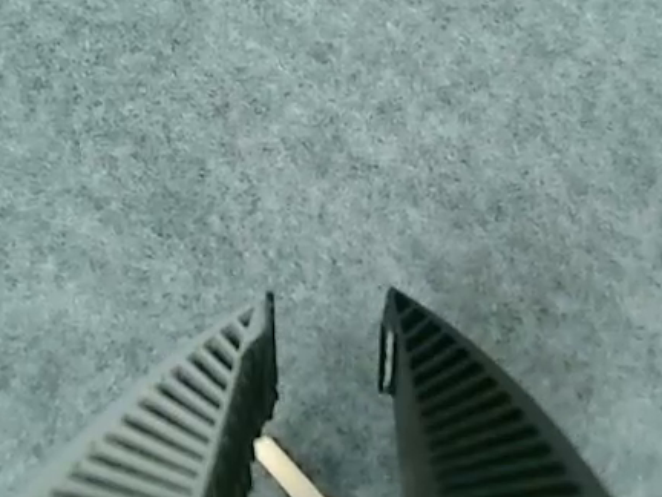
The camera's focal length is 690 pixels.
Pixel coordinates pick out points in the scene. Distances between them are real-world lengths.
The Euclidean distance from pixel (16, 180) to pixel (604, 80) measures 18.4 centimeters.
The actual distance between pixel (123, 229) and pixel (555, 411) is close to 12.7 centimeters.
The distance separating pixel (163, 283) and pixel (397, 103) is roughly 8.9 centimeters.
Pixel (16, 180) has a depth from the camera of 18.1 centimeters.
